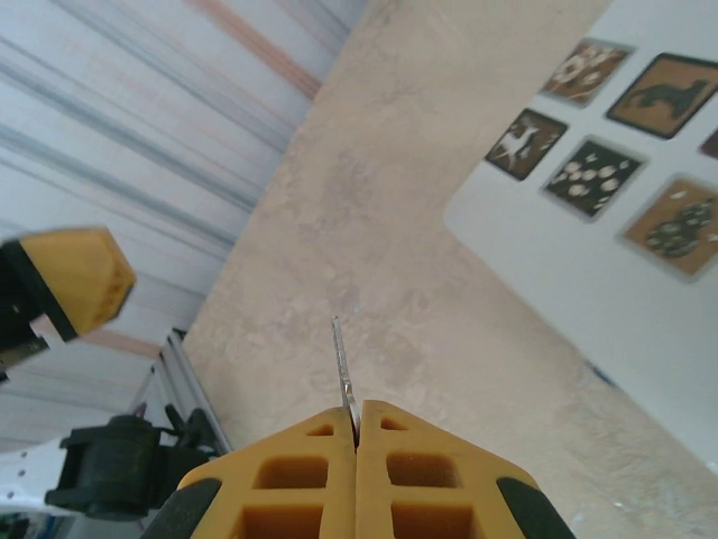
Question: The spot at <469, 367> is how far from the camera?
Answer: about 0.324 m

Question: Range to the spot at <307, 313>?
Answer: about 0.493 m

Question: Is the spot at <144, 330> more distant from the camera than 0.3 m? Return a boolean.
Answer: true

